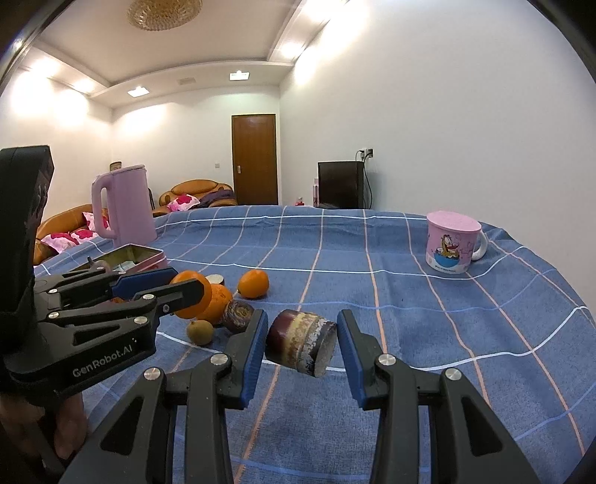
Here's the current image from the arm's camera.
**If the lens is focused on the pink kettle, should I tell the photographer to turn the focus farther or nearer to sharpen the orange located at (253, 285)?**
nearer

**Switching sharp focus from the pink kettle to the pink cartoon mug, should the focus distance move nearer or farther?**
nearer

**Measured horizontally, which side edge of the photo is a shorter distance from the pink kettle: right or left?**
left

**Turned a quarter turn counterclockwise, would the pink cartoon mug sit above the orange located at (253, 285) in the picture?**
yes

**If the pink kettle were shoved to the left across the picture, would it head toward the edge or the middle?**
the edge

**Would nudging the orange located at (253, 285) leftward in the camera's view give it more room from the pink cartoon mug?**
yes

